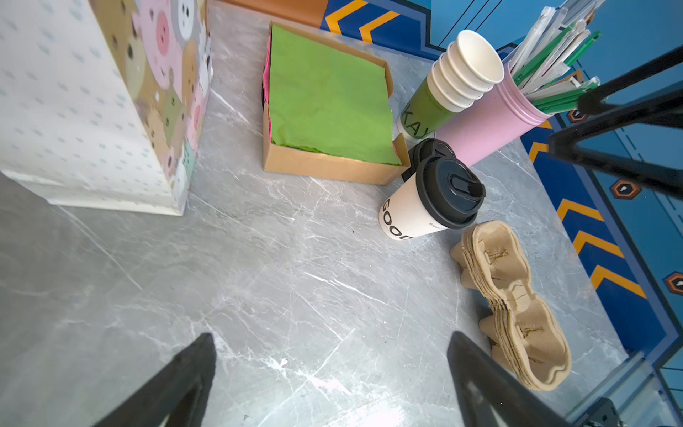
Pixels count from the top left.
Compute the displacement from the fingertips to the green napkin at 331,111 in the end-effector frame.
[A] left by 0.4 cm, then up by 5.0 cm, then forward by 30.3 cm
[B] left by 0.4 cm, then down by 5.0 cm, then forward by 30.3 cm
A
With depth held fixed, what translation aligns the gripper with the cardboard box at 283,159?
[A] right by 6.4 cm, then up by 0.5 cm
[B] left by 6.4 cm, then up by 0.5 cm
B
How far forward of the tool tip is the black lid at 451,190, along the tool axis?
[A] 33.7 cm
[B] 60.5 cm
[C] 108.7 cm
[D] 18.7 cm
D
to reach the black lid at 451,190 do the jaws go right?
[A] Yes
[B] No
A
